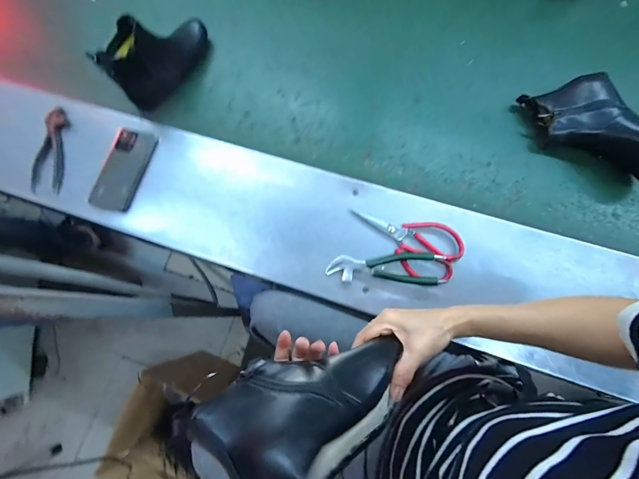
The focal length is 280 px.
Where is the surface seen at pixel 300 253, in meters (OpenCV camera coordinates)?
(-0.035, 0.025, 0.511)

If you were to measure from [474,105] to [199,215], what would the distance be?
24.30 inches

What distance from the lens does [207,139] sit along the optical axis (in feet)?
1.822

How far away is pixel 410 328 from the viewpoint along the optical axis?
0.333 metres

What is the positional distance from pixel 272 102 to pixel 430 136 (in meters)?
0.351

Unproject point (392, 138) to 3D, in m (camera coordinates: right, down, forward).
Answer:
(0.152, -0.210, 0.579)

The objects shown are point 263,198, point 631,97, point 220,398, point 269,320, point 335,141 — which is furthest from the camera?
point 631,97

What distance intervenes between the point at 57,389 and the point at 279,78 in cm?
157.7

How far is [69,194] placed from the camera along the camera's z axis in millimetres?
550

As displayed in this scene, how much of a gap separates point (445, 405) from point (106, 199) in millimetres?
671

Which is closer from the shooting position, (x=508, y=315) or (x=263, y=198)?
(x=508, y=315)

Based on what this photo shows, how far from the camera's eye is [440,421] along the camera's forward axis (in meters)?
0.372

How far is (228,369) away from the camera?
45.13 inches

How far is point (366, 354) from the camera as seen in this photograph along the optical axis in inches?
12.42

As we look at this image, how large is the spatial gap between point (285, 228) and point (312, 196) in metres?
0.081

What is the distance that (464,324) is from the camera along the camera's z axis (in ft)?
1.087

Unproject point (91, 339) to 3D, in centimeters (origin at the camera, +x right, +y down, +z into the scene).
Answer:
(-108.3, 47.7, 132.4)

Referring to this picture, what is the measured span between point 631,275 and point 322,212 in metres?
0.522

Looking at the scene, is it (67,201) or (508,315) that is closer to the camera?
(508,315)

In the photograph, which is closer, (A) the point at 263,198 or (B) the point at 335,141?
(A) the point at 263,198

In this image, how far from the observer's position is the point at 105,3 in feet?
2.394

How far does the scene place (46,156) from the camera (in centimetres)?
57.4

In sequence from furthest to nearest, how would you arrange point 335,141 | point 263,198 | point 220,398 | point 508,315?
point 335,141 → point 263,198 → point 508,315 → point 220,398
